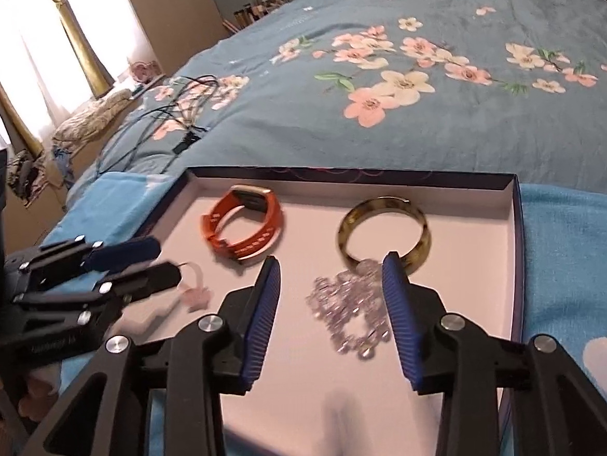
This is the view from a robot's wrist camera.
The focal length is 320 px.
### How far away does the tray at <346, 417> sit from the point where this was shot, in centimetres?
13.2 cm

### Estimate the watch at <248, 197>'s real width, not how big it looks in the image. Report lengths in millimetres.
65 mm

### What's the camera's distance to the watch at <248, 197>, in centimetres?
25.4 cm

